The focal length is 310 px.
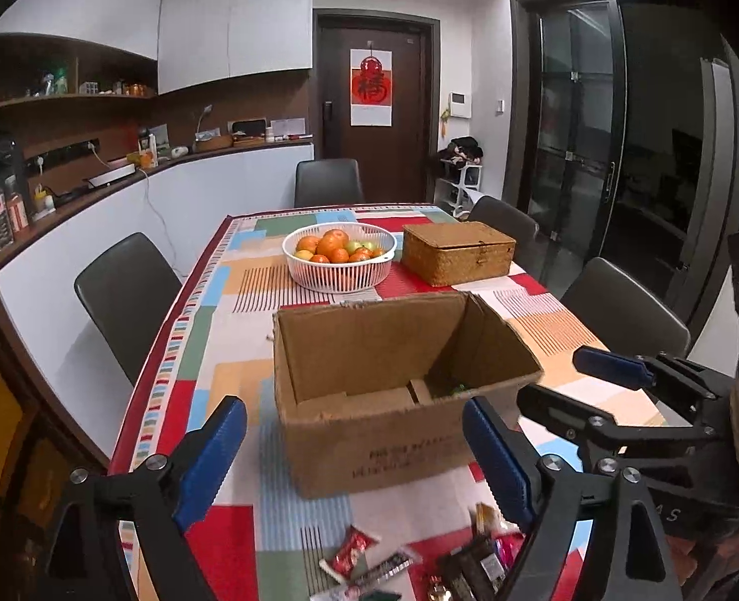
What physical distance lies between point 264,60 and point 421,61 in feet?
4.197

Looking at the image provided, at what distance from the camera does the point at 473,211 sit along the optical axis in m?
1.081

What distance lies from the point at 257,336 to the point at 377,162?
7.264ft

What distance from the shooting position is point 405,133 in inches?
89.05

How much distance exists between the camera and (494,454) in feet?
0.269

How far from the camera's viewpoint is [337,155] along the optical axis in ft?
7.369

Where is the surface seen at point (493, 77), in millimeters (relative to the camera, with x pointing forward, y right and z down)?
(1643, 899, -1591)

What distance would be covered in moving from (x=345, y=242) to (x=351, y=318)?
416 millimetres

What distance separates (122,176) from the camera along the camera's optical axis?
0.970 m

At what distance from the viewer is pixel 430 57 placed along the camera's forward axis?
5.963 feet

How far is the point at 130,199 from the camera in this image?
1020 mm

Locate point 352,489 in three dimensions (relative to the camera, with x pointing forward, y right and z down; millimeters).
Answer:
(274, -15, 193)

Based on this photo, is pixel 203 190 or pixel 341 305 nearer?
pixel 341 305

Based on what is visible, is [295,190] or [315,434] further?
[295,190]

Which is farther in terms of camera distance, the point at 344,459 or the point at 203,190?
the point at 203,190

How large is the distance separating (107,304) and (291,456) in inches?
28.29

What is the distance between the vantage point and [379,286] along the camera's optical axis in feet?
2.165
